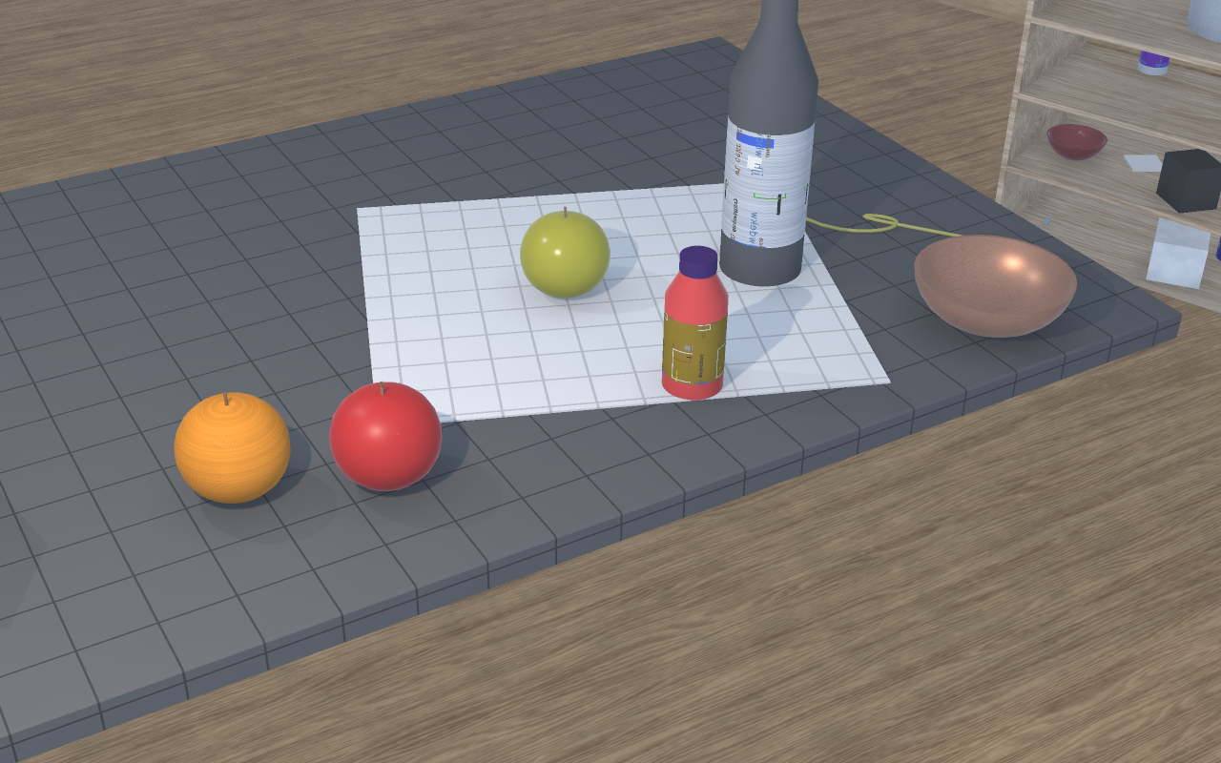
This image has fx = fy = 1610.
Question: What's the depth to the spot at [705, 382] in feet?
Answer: It's about 4.3 feet away.

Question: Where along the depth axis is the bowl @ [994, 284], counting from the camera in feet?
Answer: It's roughly 4.8 feet from the lens.

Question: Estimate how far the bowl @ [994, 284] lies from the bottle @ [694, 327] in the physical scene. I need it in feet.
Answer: About 1.1 feet, straight-line.

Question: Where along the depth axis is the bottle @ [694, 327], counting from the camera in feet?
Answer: About 4.2 feet.

